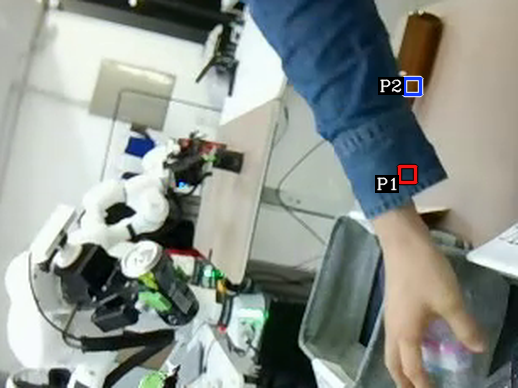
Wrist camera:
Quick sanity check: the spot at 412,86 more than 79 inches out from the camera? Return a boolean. False
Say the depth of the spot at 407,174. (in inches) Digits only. 19.8
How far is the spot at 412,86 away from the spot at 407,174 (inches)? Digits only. 17.4
